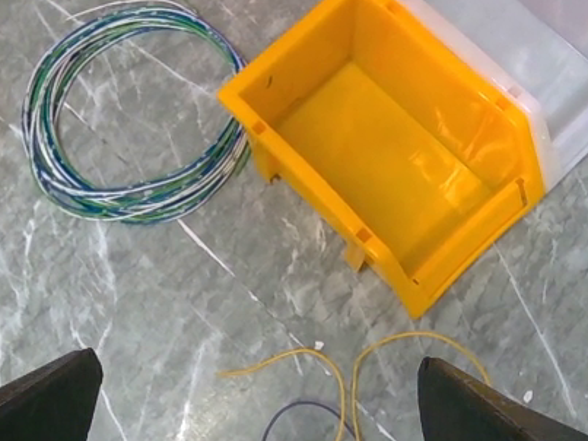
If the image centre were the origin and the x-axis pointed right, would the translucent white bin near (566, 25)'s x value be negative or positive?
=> positive
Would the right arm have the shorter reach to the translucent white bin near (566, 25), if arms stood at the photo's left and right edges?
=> yes
